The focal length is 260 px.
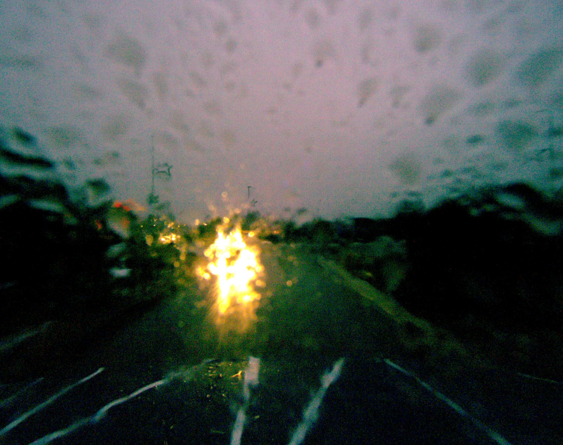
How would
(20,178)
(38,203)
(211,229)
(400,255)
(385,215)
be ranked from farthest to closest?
1. (211,229)
2. (385,215)
3. (20,178)
4. (38,203)
5. (400,255)

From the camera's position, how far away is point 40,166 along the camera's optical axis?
12772mm

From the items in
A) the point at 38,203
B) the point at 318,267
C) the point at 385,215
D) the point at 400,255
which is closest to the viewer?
the point at 400,255

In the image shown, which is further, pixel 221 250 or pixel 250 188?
pixel 250 188

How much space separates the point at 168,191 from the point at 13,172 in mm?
7236

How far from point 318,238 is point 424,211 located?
18.2 metres

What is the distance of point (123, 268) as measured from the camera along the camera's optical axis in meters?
10.6

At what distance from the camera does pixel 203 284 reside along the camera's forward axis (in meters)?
7.54

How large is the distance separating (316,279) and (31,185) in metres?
14.6

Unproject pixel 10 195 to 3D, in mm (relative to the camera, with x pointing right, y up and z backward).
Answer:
(-14711, 1434, -12612)

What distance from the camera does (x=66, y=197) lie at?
13.3 metres

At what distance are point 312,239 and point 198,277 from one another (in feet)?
50.2

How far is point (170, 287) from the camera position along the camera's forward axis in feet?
22.0

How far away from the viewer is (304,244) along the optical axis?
20.2m

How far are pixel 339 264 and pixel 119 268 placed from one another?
9302 mm

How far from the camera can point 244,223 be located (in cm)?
5707

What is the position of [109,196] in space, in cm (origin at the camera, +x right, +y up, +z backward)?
(-887, 131, -1247)

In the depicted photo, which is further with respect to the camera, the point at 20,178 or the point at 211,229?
the point at 211,229

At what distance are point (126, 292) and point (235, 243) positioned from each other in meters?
11.5

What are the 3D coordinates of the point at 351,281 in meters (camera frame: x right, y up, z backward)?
(1.91, -1.65, -7.34)

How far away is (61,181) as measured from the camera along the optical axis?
44.5ft

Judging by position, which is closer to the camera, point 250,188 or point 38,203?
point 38,203

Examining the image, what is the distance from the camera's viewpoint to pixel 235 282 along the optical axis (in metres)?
7.78
